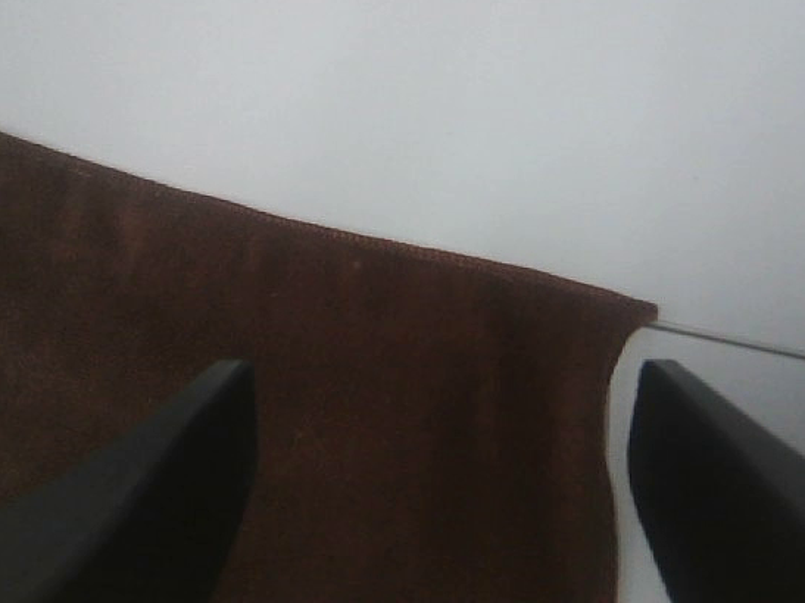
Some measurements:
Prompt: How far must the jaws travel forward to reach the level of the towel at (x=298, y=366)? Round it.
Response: 9 cm

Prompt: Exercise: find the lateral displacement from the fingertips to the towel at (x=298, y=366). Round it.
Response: 4 cm to the left

